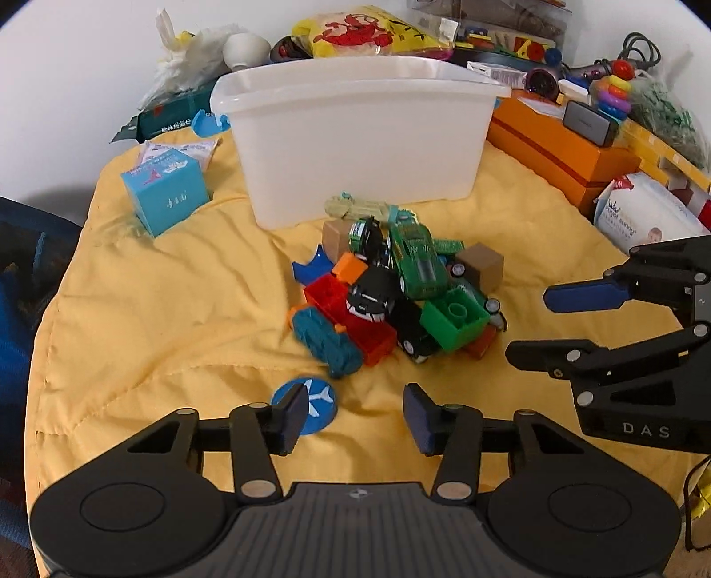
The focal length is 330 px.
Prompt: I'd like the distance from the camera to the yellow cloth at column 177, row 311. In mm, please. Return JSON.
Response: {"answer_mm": 241}

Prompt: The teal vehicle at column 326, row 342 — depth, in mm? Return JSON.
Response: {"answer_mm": 203}

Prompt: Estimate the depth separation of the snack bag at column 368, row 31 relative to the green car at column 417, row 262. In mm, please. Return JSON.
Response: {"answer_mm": 208}

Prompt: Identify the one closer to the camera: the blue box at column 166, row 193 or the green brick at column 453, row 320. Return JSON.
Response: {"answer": "green brick"}

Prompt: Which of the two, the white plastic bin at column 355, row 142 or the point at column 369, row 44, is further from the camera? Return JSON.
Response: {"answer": "point at column 369, row 44"}

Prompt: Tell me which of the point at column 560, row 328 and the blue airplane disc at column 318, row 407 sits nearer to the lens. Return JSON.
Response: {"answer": "blue airplane disc at column 318, row 407"}

